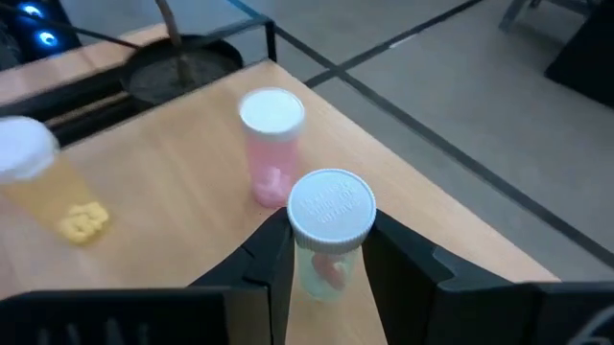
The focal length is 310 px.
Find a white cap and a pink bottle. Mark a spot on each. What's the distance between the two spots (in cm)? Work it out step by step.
White cap: at (331, 200), depth ~ 8.9 cm
Pink bottle: at (271, 110), depth ~ 12.8 cm
Difference in the image plane ~ 3.9 cm
Depth difference = 12.8 - 8.9 = 3.9 cm
Distance = sqrt(difference in the image plane**2 + depth difference**2) = sqrt(3.9**2 + 3.9**2) = 5.5 cm
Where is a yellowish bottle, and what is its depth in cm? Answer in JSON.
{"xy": [43, 185], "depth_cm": 11.9}
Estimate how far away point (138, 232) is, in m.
0.156
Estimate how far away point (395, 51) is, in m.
2.122
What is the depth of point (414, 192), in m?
0.184
